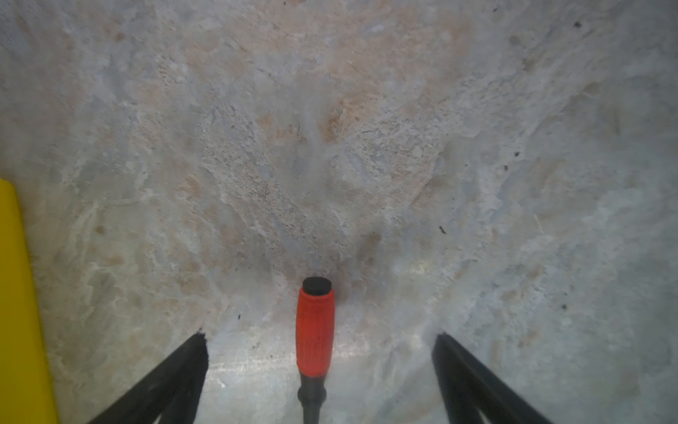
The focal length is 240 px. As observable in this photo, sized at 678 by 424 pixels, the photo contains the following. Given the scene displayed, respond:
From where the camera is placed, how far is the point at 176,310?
13.1 cm

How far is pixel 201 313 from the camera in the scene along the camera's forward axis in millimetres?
131

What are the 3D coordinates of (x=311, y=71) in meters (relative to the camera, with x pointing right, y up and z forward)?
(-0.006, 0.067, 0.122)

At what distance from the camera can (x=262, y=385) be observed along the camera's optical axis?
0.439ft

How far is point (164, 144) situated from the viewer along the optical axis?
125mm

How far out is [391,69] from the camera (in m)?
0.12

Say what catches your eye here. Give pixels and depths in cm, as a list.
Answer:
- screwdriver (314, 330): 11.2 cm
- table (331, 147): 12.4 cm

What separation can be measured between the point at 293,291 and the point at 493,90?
0.14 meters

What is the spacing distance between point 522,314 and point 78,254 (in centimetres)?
24.4

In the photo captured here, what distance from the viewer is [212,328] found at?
0.431 ft

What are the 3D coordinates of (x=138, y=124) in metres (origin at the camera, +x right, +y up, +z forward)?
(-0.096, 0.042, 0.124)

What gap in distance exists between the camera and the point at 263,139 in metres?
0.12

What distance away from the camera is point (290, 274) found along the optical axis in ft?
0.42

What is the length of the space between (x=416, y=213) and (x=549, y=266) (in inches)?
3.02

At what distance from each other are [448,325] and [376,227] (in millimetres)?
64
